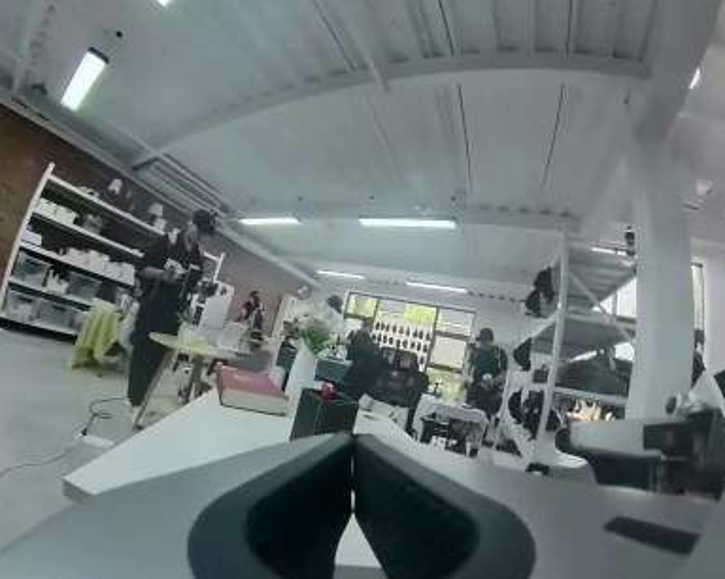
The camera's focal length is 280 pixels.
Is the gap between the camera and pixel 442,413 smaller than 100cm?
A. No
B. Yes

A.

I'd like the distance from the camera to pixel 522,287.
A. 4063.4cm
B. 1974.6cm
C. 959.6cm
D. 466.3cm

D.

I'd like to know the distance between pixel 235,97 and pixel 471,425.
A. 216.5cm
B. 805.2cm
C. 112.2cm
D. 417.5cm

D.

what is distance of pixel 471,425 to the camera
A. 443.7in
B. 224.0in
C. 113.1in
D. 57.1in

C.

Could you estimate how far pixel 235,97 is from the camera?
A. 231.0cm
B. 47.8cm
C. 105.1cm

A.

